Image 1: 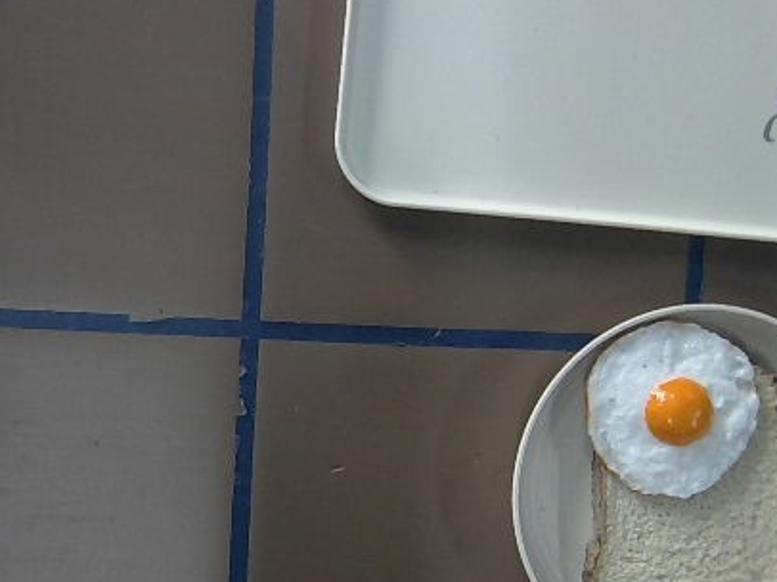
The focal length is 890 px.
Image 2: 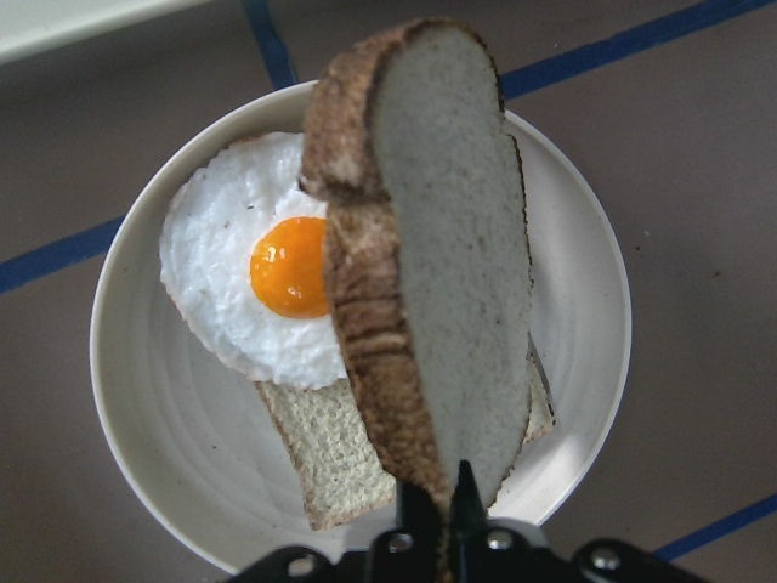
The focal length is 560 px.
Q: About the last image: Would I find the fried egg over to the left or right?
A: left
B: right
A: A
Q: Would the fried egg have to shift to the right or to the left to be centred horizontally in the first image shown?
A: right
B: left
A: B
